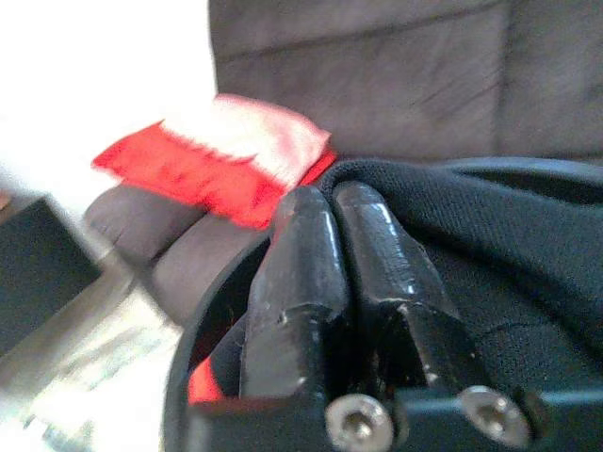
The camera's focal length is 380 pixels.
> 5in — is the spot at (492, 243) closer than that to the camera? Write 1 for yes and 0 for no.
1
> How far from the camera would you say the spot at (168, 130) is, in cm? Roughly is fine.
96cm
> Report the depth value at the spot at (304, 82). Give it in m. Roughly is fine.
0.99m
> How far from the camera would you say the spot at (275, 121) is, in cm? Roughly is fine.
97cm
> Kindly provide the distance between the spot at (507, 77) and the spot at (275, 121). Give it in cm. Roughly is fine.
53cm
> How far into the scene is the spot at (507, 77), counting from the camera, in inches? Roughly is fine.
32in
